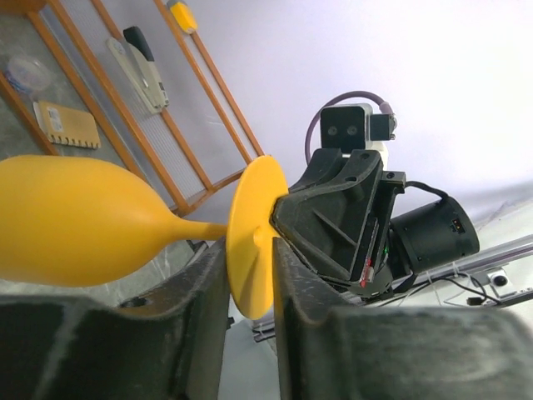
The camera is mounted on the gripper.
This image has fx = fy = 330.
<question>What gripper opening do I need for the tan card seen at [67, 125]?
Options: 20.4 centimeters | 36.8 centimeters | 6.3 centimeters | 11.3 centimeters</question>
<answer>11.3 centimeters</answer>
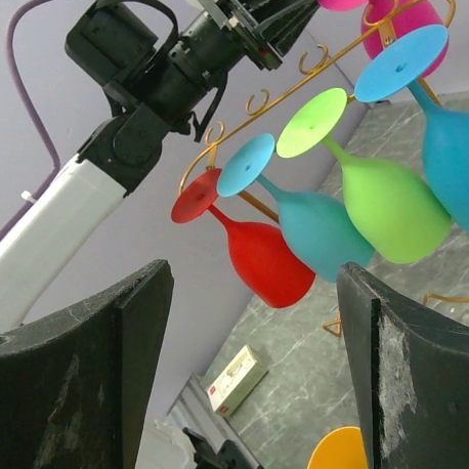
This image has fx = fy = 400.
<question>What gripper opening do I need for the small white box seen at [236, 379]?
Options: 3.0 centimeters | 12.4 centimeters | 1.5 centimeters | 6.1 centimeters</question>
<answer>6.1 centimeters</answer>
